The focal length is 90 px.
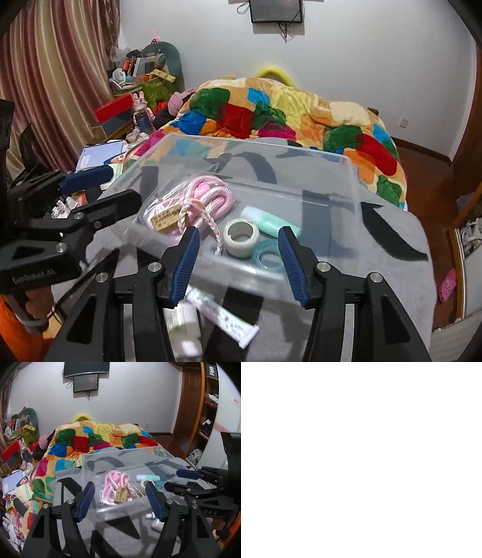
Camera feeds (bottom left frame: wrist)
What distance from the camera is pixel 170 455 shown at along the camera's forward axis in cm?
25.8

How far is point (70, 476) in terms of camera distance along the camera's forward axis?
26.1 cm

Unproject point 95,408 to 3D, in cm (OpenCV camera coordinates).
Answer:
(-42.6, -86.7, 136.8)

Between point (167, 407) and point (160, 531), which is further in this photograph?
point (167, 407)

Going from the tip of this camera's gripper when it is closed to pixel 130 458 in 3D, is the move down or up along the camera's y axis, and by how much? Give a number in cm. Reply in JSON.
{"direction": "up", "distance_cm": 3.9}

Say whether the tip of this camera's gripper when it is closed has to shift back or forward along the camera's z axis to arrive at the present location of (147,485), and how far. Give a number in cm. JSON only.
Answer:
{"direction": "back", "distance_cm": 2.1}

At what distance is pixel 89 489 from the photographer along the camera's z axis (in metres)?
0.097

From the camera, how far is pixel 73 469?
0.425m

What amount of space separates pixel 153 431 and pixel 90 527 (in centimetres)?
226.7

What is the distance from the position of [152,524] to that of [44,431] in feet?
6.240

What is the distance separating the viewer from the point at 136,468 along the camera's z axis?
0.311 metres

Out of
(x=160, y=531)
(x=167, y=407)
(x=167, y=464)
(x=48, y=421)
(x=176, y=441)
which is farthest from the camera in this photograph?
(x=176, y=441)

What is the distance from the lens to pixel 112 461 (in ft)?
0.873

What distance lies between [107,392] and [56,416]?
960mm

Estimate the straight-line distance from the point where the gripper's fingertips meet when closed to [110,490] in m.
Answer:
0.087

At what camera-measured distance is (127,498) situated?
179 millimetres

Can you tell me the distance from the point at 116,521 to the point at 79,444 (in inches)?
22.37

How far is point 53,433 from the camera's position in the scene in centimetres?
65.0

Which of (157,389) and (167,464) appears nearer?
(167,464)

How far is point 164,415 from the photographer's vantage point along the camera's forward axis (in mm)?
1880

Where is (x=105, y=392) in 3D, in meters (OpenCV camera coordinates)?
(-0.253, -1.115, 1.233)

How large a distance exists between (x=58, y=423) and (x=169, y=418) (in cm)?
246.5

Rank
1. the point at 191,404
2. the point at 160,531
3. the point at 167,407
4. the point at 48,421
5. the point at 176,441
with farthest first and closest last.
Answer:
1. the point at 176,441
2. the point at 167,407
3. the point at 191,404
4. the point at 48,421
5. the point at 160,531

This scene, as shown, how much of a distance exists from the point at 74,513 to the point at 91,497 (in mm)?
36

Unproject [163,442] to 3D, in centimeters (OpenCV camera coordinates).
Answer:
(95.9, -38.9, 190.5)

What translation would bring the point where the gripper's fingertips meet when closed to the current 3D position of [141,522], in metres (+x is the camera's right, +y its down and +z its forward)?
(0.045, 0.100, 0.031)

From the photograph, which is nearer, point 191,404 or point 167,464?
point 167,464
